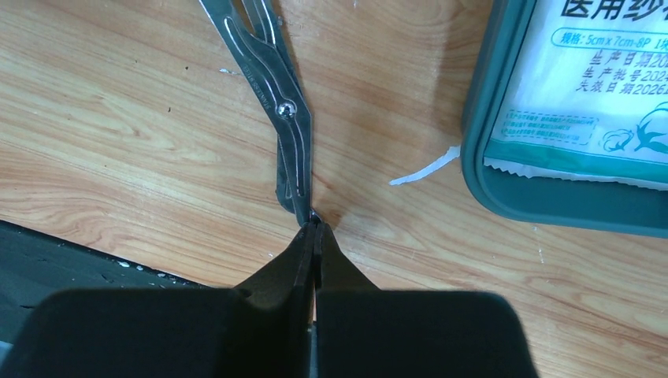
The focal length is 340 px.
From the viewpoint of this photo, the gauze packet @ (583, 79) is 3.8 in away.
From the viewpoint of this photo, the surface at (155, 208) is 6.2 in away.
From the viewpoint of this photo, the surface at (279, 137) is 5.1 in away.
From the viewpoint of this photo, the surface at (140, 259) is 7.0 in away.
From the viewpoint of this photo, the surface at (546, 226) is 5.3 in away.
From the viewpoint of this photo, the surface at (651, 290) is 5.8 in away.
